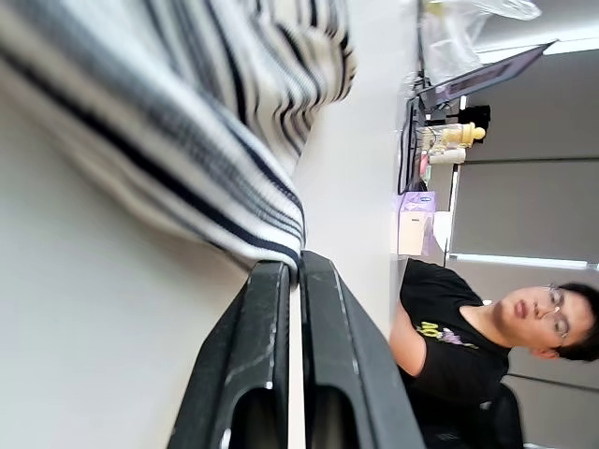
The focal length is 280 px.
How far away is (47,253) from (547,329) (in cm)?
107.0

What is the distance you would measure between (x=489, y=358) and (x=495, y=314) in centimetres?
12.7

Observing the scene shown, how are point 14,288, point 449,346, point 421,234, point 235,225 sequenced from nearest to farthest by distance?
point 14,288 < point 235,225 < point 421,234 < point 449,346

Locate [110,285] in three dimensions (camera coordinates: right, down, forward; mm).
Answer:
(-48, 11, 73)

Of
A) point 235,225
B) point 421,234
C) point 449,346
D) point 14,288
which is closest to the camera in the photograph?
point 14,288

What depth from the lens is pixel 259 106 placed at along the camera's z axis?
0.303ft

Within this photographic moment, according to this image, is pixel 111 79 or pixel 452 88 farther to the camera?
pixel 452 88

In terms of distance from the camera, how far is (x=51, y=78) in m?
0.05

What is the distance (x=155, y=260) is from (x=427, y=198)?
633 millimetres

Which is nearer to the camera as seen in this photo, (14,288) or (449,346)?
(14,288)

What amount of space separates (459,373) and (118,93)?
966 millimetres

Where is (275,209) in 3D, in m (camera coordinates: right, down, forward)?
(-0.007, -0.010, 0.090)

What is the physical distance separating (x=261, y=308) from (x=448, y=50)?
0.78 m

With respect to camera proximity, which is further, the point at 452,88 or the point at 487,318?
the point at 487,318

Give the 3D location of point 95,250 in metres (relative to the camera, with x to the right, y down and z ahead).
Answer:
(-0.049, 0.002, 0.069)

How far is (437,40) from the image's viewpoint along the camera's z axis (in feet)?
2.03

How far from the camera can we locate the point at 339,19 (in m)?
0.12

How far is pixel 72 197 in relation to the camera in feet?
0.21

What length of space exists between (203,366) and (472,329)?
3.216 ft

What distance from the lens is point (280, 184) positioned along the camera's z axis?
92 mm

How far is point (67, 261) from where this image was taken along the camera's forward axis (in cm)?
6.5

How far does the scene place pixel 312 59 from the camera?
11.6 centimetres

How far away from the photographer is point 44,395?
0.207 feet
